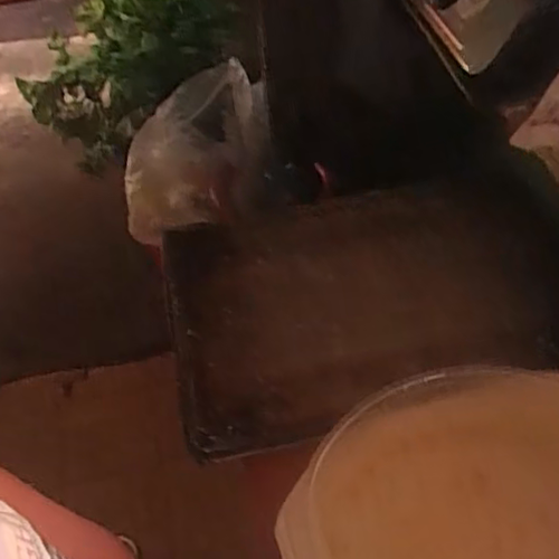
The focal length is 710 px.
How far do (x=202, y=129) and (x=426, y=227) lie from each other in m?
0.828

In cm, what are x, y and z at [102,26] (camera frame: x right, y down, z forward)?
(-48.5, -68.8, 202.7)

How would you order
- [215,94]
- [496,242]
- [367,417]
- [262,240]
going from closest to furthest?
[367,417]
[496,242]
[262,240]
[215,94]

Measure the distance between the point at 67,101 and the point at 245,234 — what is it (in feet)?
3.583

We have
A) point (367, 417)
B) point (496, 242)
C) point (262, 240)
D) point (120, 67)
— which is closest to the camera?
point (367, 417)

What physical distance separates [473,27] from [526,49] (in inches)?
2.74

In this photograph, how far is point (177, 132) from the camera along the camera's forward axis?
1.526 metres

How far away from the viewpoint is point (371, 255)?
34.70 inches

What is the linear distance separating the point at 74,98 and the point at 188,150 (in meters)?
0.491

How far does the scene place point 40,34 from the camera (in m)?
2.625

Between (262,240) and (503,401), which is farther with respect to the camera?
(262,240)

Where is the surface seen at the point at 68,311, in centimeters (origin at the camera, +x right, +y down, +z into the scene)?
(-66.6, 10.4, 226.2)

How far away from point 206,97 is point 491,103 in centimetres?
72.9

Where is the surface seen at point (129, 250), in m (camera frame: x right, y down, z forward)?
(-0.449, -0.082, 2.150)

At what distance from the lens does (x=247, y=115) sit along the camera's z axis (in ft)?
5.046

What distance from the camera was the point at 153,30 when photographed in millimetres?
1925

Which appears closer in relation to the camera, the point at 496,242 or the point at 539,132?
the point at 539,132

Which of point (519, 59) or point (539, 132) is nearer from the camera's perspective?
point (539, 132)

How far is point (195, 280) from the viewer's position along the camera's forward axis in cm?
90.9

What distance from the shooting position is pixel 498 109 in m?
0.910

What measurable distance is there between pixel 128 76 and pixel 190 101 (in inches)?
19.31

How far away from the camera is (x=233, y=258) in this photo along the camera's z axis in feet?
2.975

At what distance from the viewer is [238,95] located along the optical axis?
1.528m
